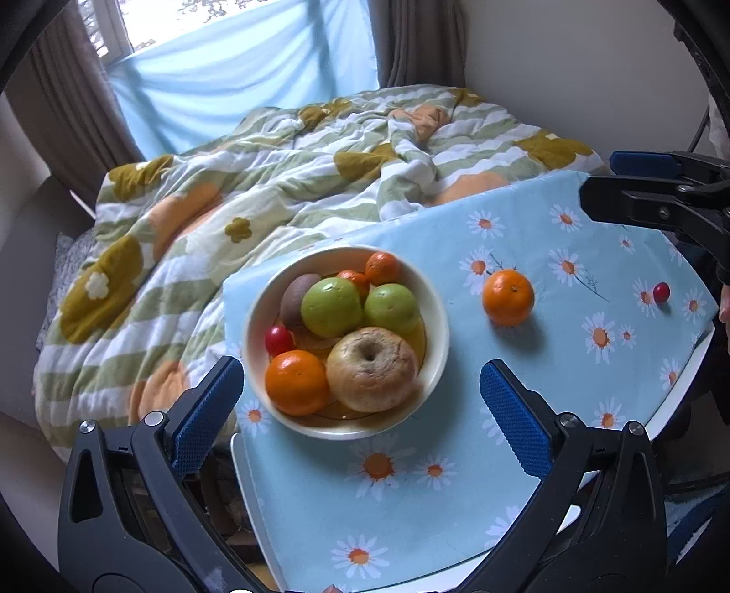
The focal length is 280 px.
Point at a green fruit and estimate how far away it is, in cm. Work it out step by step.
Pixel: (331, 305)
Opposite edges: (301, 314), (360, 301)
Span in the image = √((360 - 301)² + (314 - 301)²) = 60 px
Real span ≈ 5.2 cm
Distance = focal length × real span / span in the image = 280 × 5.2 / 60 = 24.3 cm
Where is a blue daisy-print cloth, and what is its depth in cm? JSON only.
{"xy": [399, 505], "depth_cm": 18.9}
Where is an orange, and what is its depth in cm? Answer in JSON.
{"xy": [508, 295], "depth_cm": 24.6}
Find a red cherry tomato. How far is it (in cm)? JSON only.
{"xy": [277, 338], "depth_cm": 26.2}
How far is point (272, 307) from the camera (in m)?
0.296
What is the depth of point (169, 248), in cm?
61.0
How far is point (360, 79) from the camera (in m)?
1.267
